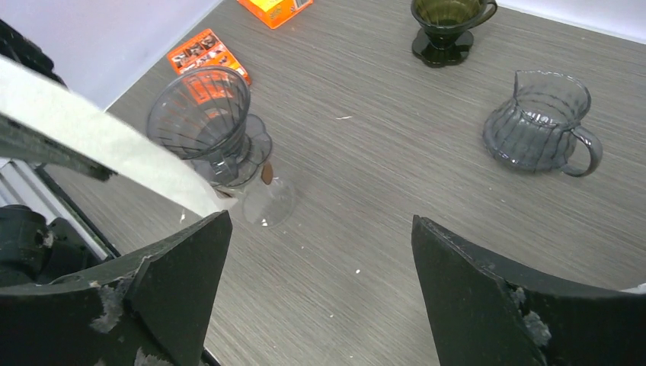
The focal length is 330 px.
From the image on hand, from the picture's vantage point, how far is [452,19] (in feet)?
1.708

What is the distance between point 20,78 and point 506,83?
0.550m

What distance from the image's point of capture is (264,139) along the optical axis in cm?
35.3

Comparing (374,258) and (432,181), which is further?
(432,181)

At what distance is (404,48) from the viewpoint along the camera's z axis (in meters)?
0.565

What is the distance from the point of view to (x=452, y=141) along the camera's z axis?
471 mm

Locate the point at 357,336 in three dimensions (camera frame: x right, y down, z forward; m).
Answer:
(0.038, 0.179, 0.385)

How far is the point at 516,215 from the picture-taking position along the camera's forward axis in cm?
40.9

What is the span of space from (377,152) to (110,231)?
43.7 cm

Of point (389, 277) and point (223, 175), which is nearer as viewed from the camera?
point (223, 175)

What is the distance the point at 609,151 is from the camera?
421 mm

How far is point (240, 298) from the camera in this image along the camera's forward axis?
431 millimetres

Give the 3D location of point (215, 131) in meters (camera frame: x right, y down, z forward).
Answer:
(-0.116, -0.056, 0.348)

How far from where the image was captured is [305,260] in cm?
43.7

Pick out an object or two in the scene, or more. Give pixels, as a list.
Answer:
- ribbed grey glass pitcher (536, 123)
- smoky clear glass dripper (199, 114)

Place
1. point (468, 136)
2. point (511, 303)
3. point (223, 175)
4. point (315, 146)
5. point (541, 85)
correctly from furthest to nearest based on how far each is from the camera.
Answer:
point (315, 146), point (468, 136), point (541, 85), point (223, 175), point (511, 303)

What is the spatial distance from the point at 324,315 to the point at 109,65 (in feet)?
2.170

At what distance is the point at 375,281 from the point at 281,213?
16.3cm
